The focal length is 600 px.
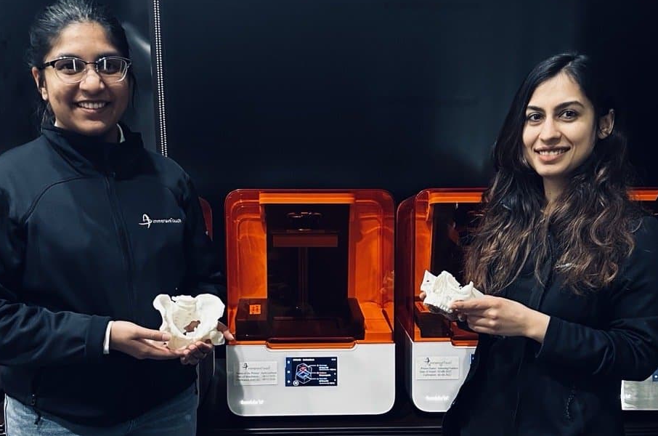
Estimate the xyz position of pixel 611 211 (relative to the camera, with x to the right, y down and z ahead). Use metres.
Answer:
(0.49, -0.01, 1.05)

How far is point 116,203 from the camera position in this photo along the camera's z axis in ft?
3.51

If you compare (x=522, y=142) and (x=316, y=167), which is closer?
(x=522, y=142)

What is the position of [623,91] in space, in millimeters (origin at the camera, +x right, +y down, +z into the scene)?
(841, -360, 1739)

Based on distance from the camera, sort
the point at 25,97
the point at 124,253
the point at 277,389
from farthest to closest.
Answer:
1. the point at 25,97
2. the point at 277,389
3. the point at 124,253

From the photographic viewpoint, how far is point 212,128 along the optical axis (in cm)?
170

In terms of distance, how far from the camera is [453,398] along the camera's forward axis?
1415mm

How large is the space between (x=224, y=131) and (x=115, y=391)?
0.85 meters

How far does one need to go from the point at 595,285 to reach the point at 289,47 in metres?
1.05

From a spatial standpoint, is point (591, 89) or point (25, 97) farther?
point (25, 97)

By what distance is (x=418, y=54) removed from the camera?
5.59 feet

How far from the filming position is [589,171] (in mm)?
1080

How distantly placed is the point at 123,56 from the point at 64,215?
307 millimetres

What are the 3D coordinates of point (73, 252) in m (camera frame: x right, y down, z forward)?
(-0.43, 0.06, 1.01)

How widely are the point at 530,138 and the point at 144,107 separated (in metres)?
1.08

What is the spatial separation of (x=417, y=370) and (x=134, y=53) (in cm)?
113

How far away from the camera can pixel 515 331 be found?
102 cm

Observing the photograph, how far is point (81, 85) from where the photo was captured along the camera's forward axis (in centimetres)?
103

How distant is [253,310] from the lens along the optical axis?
1.50m

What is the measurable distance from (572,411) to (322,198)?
2.31 feet

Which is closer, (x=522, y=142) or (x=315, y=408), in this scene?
(x=522, y=142)

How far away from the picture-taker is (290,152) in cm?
172

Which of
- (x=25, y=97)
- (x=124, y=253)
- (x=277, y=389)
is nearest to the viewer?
(x=124, y=253)
